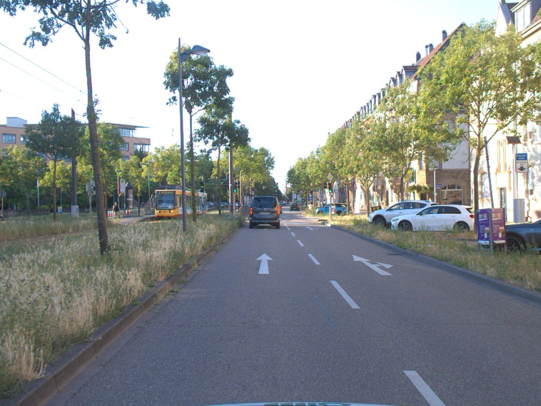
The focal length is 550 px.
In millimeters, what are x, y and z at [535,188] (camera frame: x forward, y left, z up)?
(35492, -17328, 865)

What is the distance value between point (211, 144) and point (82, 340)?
1293 inches

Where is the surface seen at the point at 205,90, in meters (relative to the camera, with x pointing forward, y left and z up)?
(22.63, 2.69, 4.43)

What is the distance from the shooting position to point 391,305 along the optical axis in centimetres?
827

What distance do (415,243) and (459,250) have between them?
2655 mm

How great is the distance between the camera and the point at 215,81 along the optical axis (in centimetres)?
2282

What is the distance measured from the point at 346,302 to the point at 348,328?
5.77 feet

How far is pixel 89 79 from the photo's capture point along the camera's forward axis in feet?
35.0

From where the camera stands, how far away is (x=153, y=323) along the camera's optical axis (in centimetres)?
693

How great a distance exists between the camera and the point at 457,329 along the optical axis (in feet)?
21.7

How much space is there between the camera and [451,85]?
71.7 feet

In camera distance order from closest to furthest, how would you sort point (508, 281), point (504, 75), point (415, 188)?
point (508, 281), point (504, 75), point (415, 188)

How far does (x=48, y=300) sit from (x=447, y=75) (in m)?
19.4

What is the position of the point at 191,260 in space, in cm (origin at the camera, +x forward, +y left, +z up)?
(1314, 189, -132)

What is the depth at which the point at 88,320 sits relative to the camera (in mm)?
5945

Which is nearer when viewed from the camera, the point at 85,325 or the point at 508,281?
the point at 85,325

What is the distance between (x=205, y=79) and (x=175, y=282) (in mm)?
13428

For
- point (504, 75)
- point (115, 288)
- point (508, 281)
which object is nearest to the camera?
point (115, 288)

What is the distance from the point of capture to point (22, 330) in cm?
505

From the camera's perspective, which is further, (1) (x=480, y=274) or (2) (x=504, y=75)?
(2) (x=504, y=75)

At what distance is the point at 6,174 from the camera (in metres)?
48.3

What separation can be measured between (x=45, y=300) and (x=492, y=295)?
7.01m

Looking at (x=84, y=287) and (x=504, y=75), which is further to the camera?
(x=504, y=75)
